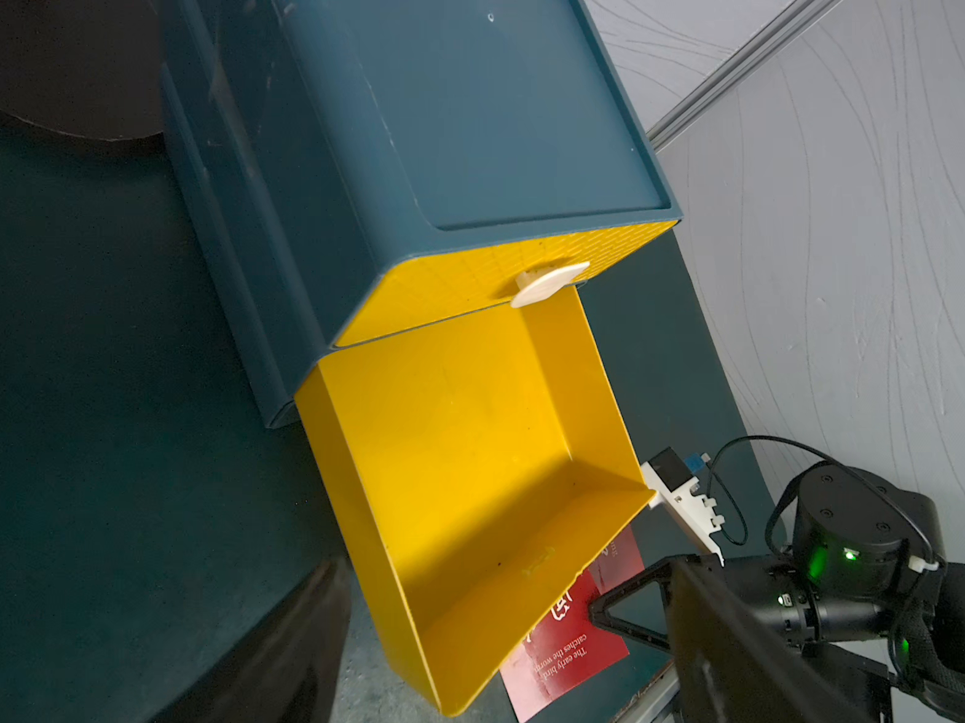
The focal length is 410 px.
side-to-side offset of the yellow drawer at 466,431 from fingertips
I need it in mm. Count right as positive. -> -31
Determine the axial distance between the fingertips and the yellow drawer at 466,431. I need it in mm. -> 164
